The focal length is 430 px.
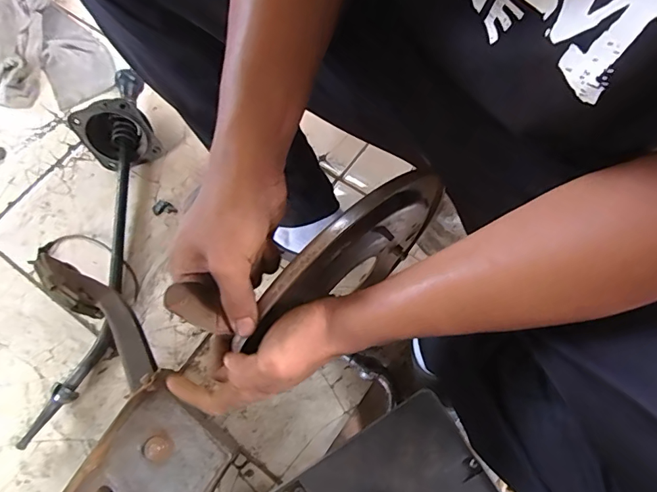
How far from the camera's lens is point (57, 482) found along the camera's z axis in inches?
22.14

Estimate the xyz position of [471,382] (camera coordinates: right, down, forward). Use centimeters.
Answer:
(13.6, 12.9, 39.0)

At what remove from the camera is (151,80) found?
489 millimetres

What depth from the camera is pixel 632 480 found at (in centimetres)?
20.4

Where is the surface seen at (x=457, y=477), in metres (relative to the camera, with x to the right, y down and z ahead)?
(0.135, 0.244, 0.428)

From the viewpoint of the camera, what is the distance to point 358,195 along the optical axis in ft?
2.332

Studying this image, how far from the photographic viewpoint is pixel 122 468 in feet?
1.633

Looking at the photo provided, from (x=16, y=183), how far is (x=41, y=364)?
30.9 cm

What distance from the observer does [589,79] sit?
20.9 cm

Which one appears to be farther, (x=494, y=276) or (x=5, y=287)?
(x=5, y=287)

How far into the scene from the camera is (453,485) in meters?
0.427

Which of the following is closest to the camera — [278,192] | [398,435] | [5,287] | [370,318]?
[370,318]

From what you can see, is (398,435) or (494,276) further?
(398,435)

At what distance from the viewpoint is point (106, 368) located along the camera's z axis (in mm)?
618

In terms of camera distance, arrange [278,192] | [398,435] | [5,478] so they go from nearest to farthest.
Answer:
[278,192] < [398,435] < [5,478]

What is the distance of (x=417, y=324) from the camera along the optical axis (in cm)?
29.5

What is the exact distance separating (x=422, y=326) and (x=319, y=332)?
0.075 m

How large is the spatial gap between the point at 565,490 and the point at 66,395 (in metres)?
0.594

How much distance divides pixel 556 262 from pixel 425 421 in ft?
0.890

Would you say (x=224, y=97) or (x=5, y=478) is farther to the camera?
(x=5, y=478)

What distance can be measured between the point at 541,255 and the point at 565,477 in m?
0.140

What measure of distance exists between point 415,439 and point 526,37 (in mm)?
382

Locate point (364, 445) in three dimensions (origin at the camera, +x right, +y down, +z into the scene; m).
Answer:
(0.040, 0.218, 0.454)
